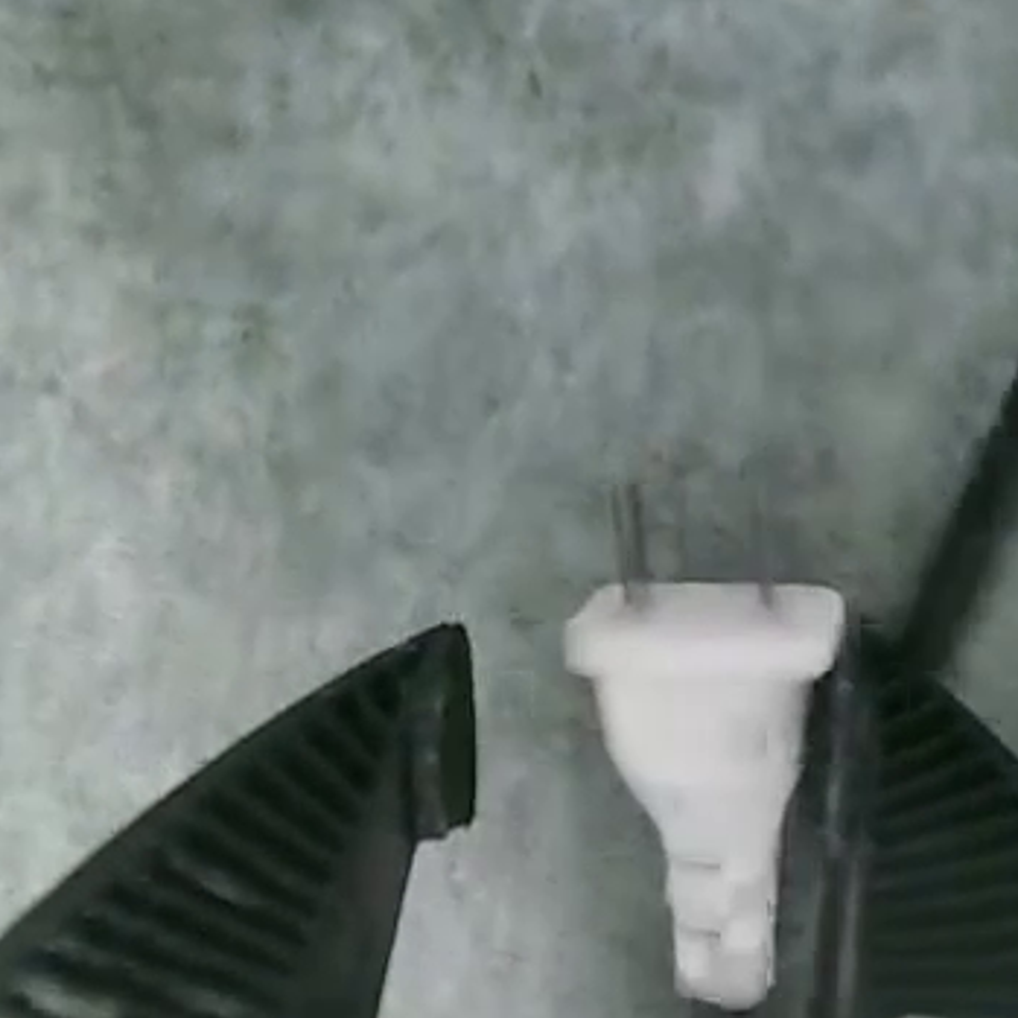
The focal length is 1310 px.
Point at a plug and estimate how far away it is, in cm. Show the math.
Pixel: (710, 713)
Opposite edges: (704, 584), (704, 1001)
Apparent size = 1001 − 584 = 417 px
Actual size ≈ 4.5 cm
Distance = focal length × actual size / apparent size = 1310 × 4.5 / 417 = 14.1 cm
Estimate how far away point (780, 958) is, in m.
0.140
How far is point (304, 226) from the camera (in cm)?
14.0
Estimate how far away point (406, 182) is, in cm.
13.6
